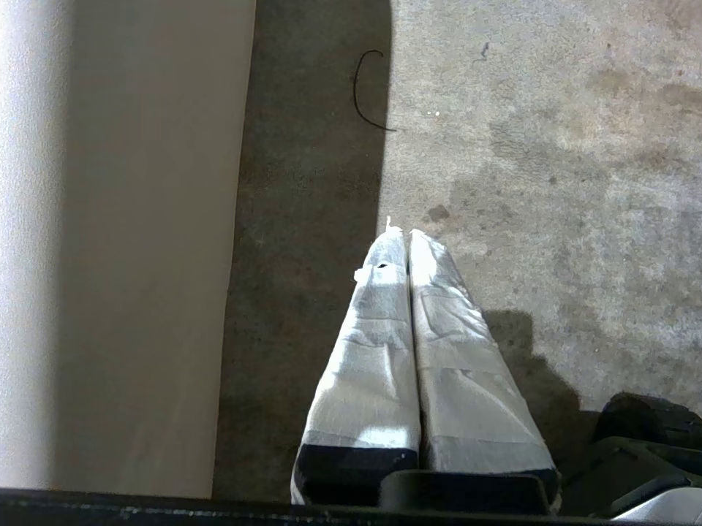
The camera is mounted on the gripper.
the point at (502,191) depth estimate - 55.4 cm
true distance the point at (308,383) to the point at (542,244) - 32.4 cm
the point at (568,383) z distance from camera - 56.4 cm
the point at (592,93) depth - 54.7 cm
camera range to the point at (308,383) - 56.7 cm
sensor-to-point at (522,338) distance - 56.2 cm
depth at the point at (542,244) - 55.6 cm
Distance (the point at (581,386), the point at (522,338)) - 9.5 cm
